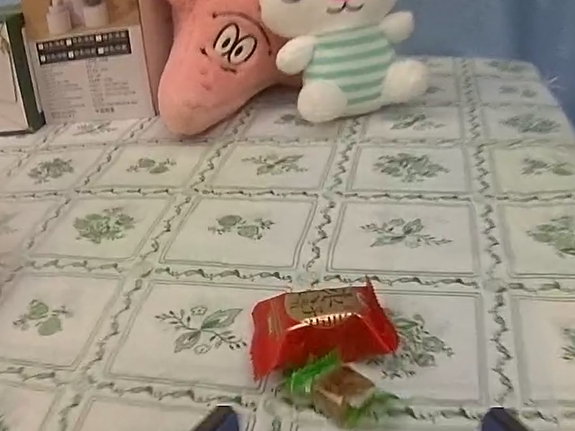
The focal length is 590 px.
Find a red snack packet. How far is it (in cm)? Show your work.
Pixel: (301, 328)
Edges: (251, 339), (387, 315)
Size in pixels = sqrt((387 - 251)^2 + (339 - 315)^2) = 138 px
Real size: about 6.5 cm
Depth = focal length * real size / size in pixels = 590 * 6.5 / 138 = 27.8 cm
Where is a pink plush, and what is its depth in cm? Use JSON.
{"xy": [222, 54], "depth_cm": 49.1}
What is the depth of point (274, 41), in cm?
50.4
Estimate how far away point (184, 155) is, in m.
0.458
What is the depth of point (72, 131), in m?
0.530
